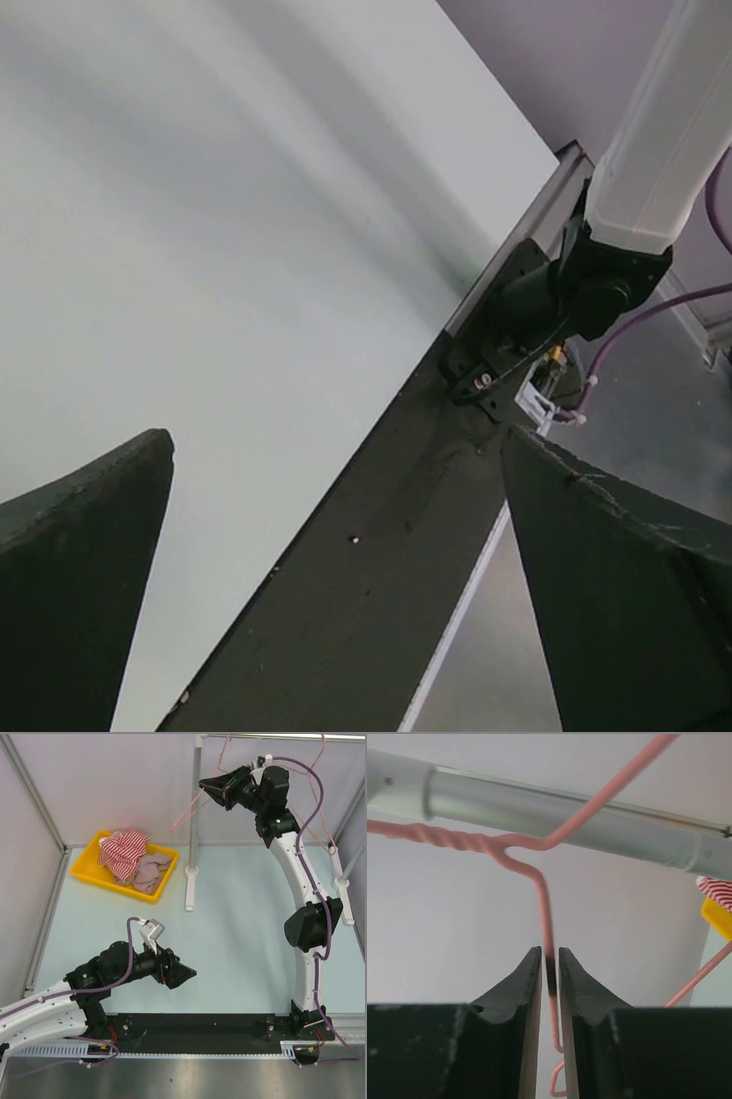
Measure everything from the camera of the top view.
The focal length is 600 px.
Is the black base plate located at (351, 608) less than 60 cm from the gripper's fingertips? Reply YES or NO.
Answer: YES
